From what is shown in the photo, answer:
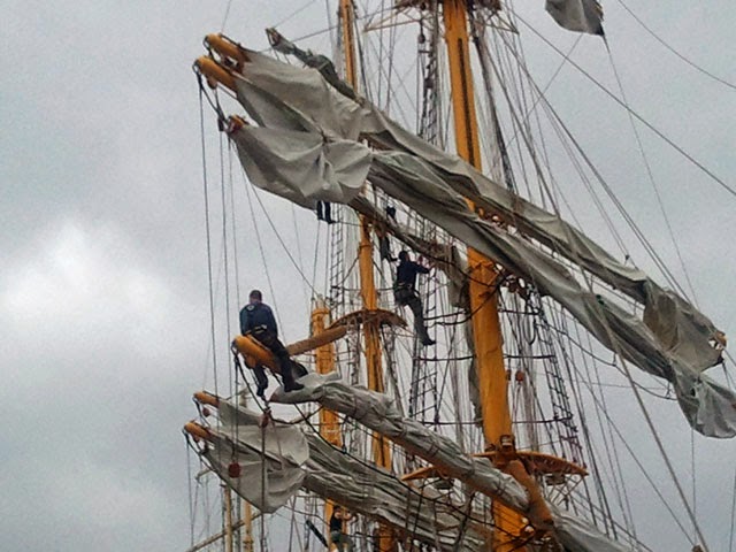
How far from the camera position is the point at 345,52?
23906 mm

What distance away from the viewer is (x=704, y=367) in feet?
49.2

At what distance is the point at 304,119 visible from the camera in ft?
39.9

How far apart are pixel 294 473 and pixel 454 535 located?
2945 millimetres

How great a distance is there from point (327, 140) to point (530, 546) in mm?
5537

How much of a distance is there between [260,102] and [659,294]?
19.5 feet

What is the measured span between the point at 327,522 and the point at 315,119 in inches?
451

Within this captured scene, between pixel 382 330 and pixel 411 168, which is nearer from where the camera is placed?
pixel 411 168

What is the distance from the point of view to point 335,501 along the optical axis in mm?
15789

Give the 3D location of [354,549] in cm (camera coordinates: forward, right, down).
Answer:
(1928, -22, 456)

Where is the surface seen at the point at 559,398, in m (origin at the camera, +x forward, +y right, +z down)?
(15.83, 2.63, 1.68)

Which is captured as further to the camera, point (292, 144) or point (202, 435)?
point (202, 435)

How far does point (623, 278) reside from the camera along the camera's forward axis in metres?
14.8

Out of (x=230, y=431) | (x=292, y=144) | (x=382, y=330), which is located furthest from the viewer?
(x=382, y=330)

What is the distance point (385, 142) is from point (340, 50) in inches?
410

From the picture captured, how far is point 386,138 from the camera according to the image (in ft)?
45.1

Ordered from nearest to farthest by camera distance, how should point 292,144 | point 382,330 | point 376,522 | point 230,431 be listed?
1. point 292,144
2. point 230,431
3. point 376,522
4. point 382,330

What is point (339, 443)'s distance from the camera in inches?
968

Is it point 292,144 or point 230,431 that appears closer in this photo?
point 292,144

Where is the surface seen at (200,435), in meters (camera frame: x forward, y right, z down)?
(14.04, -2.04, 1.94)

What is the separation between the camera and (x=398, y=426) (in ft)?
43.0

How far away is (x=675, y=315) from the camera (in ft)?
48.9

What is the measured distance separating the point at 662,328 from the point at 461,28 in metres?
5.34
